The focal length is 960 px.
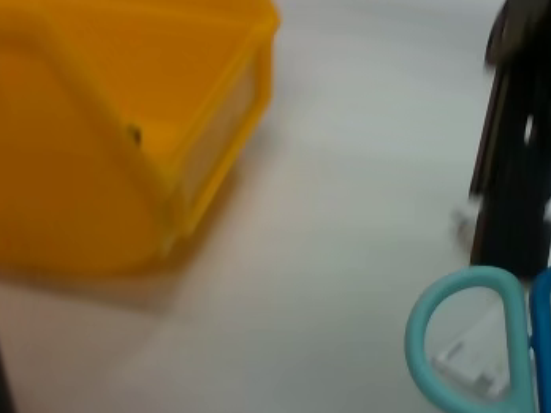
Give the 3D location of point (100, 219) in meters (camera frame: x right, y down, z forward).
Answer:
(-0.064, 0.005, 0.358)

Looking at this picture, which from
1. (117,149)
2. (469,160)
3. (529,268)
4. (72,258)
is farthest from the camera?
(469,160)

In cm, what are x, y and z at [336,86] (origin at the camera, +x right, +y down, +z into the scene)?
(3.2, -6.4, 51.7)

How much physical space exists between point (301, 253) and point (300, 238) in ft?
0.04

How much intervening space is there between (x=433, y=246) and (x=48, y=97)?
6.69 inches

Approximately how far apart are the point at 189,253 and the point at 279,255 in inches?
1.47

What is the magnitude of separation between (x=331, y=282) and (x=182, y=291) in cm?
6.0

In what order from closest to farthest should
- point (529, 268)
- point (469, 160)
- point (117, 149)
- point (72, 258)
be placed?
point (529, 268) < point (117, 149) < point (72, 258) < point (469, 160)

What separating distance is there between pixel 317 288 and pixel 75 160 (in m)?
0.11

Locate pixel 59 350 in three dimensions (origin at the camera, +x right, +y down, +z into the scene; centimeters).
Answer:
(-7.9, 5.3, 35.7)

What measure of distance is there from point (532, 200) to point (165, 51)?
0.796ft

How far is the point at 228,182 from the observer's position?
17.52 inches

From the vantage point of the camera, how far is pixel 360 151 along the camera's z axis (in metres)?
0.47

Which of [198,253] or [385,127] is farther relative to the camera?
[385,127]

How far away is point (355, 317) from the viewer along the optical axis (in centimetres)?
37.1

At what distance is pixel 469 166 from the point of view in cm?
45.4

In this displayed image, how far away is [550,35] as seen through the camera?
0.24 m

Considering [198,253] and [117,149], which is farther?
[198,253]

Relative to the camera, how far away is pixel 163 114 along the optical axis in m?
0.47

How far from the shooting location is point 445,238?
16.15 inches

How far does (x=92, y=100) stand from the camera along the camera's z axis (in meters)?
0.32

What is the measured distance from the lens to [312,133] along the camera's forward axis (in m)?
0.48
